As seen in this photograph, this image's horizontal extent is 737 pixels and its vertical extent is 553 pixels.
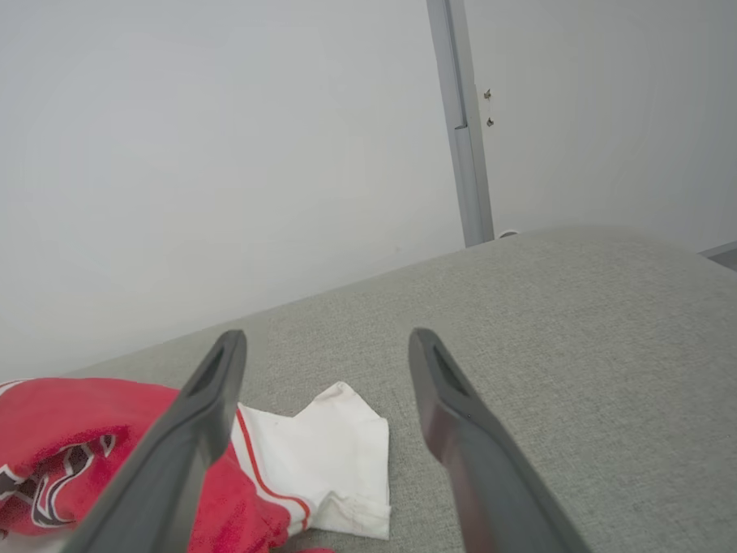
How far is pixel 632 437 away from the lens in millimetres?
222

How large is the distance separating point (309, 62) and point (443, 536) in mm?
498

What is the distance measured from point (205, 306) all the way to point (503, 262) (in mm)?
423

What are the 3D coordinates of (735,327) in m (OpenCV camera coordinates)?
(0.229, 0.032, 0.274)

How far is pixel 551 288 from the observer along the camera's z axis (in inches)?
13.89

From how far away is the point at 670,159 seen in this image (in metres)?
0.72

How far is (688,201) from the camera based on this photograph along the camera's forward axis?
76.1cm

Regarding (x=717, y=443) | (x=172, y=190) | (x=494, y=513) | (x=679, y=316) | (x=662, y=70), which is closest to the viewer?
(x=494, y=513)

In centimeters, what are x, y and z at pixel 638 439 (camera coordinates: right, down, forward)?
(13.6, 8.3, 22.0)

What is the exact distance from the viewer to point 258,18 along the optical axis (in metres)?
0.46

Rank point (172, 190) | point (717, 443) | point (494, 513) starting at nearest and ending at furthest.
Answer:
point (494, 513), point (717, 443), point (172, 190)

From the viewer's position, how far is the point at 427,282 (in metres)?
0.41

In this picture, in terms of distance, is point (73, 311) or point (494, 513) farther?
point (73, 311)

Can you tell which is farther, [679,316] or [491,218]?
[491,218]

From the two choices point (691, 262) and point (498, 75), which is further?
point (498, 75)

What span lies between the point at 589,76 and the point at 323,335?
569 millimetres

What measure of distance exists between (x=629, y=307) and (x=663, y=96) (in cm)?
53.9

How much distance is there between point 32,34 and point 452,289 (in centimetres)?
54.4

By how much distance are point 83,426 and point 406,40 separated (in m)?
0.53

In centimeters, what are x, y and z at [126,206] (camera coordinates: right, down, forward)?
(-32.6, -9.5, 50.3)

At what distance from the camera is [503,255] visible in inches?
16.90

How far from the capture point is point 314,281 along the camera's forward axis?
61.4 cm

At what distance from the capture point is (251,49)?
466 mm
